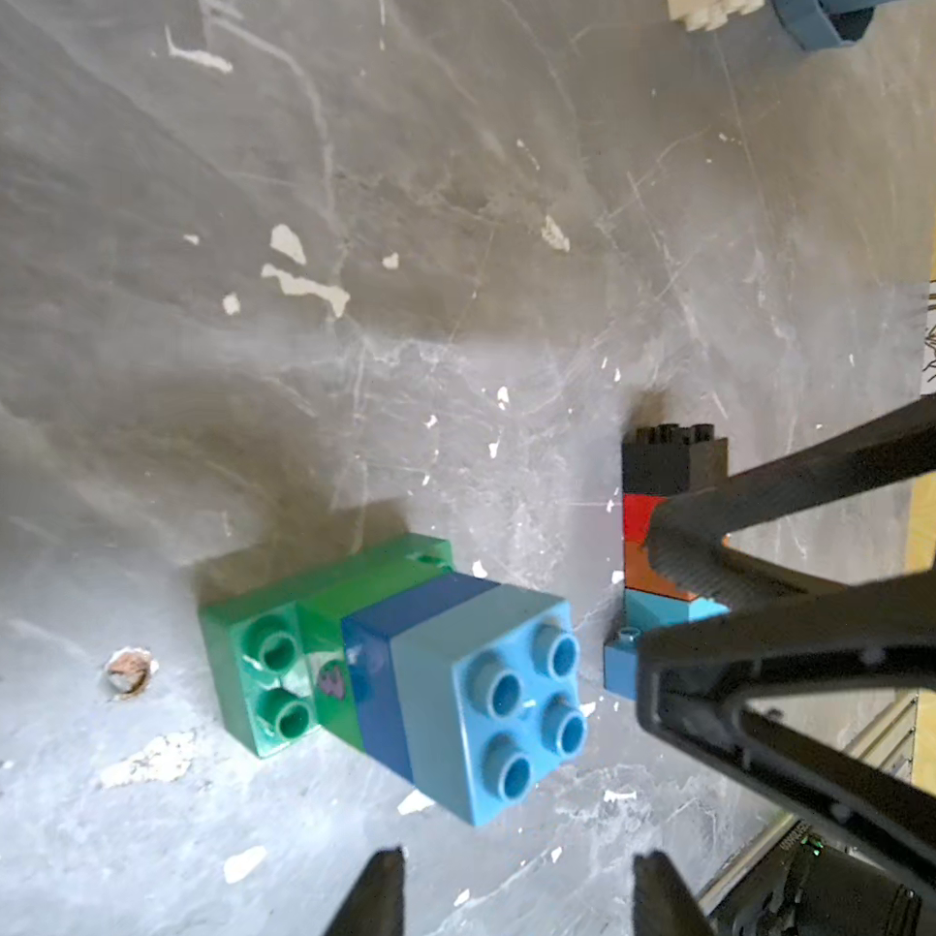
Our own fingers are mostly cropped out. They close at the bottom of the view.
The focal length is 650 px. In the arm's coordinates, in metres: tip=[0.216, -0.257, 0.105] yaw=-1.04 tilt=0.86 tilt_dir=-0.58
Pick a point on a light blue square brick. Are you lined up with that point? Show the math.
Light blue square brick: pixel (499, 709)
Where the gripper would land if it went straight down: (267, 729)
Offset right in the picture ≈ 0.016 m
Offset up in the picture ≈ 0.016 m
Picture right, in the arm's axes = (cos(yaw), sin(yaw)) = (cos(-1.04), sin(-1.04)) = (0.506, -0.862)
Picture up, in the arm's axes = (-sin(yaw), cos(yaw)) = (0.862, 0.506)
Move = offset right × picture right + offset up × picture up = 0.016 × (0.506, -0.862) + 0.016 × (0.862, 0.506) = (0.022, -0.006) m
New position = tip + move = (0.216, -0.257) + (0.022, -0.006) = (0.238, -0.263) m
Length of the move = √(0.022² + (-0.006)²) = 0.023 m
Lined up (within 0.02 m)? 0.023 ≥ 0.02, so no
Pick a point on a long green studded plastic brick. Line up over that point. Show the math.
Long green studded plastic brick: pixel (269, 678)
Where the gripper would land if it went straight down: (267, 729)
Offset right in the picture ≈ 0.001 m
Offset up in the picture ≈ 0.011 m
Picture right, in the arm's axes = (cos(yaw), sin(yaw)) = (cos(-1.04), sin(-1.04)) = (0.506, -0.862)
Picture up, in the arm's axes = (-sin(yaw), cos(yaw)) = (0.862, 0.506)
Move = offset right × picture right + offset up × picture up = 0.001 × (0.506, -0.862) + 0.011 × (0.862, 0.506) = (0.010, 0.005) m
New position = tip + move = (0.216, -0.257) + (0.010, 0.005) = (0.226, -0.252) m
Length of the move = √(0.010² + 0.005²) = 0.011 m
Lined up to begin with (within 0.02 m)? 0.011 < 0.02, so yes
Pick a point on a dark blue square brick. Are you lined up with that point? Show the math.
Dark blue square brick: pixel (381, 682)
Where the gripper would land if it went straight down: (267, 729)
Offset right in the picture ≈ 0.009 m
Offset up in the picture ≈ 0.016 m
Picture right, in the arm's axes = (cos(yaw), sin(yaw)) = (cos(-1.04), sin(-1.04)) = (0.506, -0.862)
Picture up, in the arm's axes = (-sin(yaw), cos(yaw)) = (0.862, 0.506)
Move = offset right × picture right + offset up × picture up = 0.009 × (0.506, -0.862) + 0.016 × (0.862, 0.506) = (0.018, 0.000) m
New position = tip + move = (0.216, -0.257) + (0.018, 0.000) = (0.234, -0.257) m
Length of the move = √(0.018² + 0.000²) = 0.018 m
Lined up (within 0.02 m)? 0.018 < 0.02, so yes
